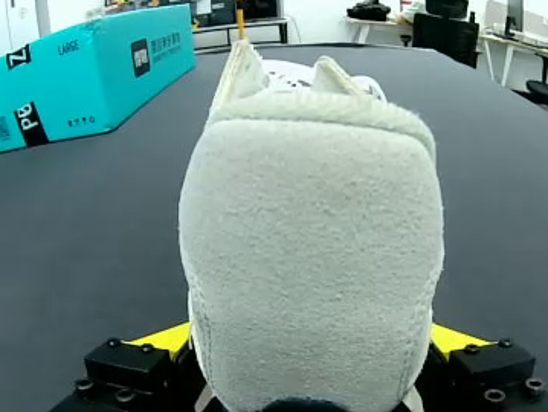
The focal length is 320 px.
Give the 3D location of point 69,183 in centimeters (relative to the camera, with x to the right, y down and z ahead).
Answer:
(-21.6, -2.2, 28.9)

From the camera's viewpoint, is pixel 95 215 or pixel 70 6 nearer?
pixel 95 215

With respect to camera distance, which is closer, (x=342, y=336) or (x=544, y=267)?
(x=342, y=336)

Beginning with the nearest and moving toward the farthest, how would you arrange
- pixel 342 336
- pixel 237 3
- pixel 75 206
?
pixel 342 336 → pixel 75 206 → pixel 237 3

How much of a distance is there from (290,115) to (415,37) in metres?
2.264

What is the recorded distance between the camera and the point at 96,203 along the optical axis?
254mm

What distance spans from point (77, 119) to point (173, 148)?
0.187 m

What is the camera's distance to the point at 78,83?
347 millimetres

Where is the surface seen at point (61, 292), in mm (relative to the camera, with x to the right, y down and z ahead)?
(-141, 56, 173)

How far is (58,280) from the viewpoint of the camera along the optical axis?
182 mm

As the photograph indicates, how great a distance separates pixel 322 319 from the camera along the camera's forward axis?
60 millimetres

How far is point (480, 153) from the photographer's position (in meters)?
0.280

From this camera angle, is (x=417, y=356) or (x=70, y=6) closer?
(x=417, y=356)

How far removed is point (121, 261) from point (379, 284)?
0.183 meters

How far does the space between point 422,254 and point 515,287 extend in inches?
5.74

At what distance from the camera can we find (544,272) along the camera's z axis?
150 millimetres

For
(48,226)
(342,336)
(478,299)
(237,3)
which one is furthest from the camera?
(237,3)

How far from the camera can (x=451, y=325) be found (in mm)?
136

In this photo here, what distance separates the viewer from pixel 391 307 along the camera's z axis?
0.195 feet

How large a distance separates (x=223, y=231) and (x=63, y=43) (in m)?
0.424

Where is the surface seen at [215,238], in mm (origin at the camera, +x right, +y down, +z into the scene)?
(-11, 6, 62)

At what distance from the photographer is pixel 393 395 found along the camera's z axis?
0.062 metres

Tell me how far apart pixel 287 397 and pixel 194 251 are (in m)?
0.038
